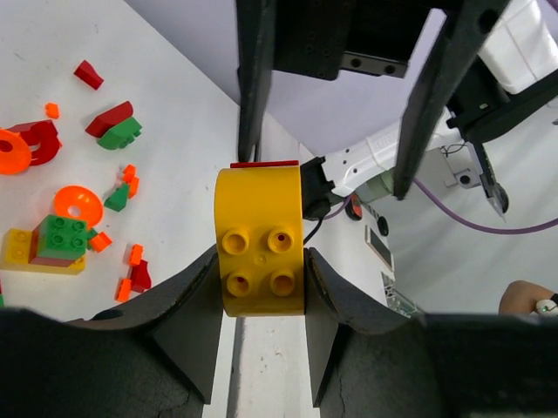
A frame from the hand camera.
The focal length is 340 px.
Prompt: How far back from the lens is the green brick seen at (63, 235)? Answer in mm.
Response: 286 mm.

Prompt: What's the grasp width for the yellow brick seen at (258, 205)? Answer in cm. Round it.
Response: 3 cm.

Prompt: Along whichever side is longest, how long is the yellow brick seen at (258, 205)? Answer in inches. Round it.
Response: 2 in.

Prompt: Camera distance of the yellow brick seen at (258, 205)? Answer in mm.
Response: 121 mm.

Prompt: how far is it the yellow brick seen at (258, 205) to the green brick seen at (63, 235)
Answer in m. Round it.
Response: 0.24 m.

